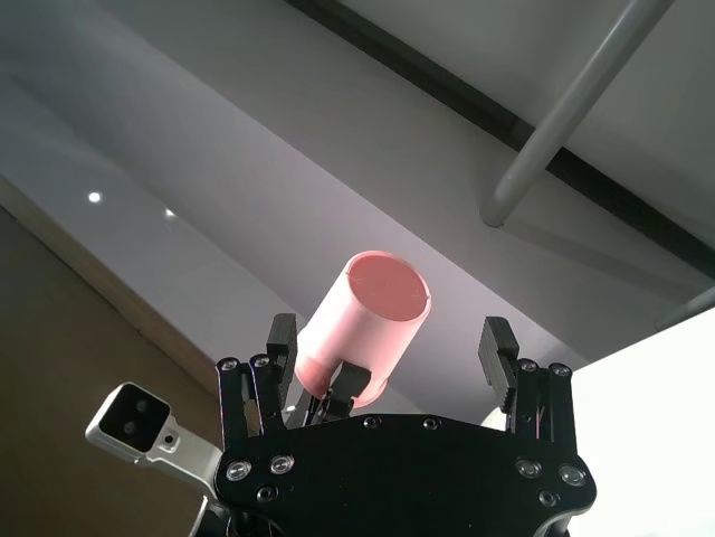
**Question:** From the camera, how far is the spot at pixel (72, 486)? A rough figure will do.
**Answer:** The depth is 38 inches.

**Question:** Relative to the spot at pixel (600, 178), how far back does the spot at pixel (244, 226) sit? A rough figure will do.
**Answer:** 8 inches, approximately.

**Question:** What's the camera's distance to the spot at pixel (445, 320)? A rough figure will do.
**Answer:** 33 inches, roughly.

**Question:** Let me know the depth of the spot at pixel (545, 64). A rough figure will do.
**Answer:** Estimated at 31 inches.

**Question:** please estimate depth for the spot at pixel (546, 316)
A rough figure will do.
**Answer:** Its depth is about 28 inches.

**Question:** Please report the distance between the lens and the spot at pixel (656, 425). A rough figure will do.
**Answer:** The spot at pixel (656, 425) sits about 15 inches away.

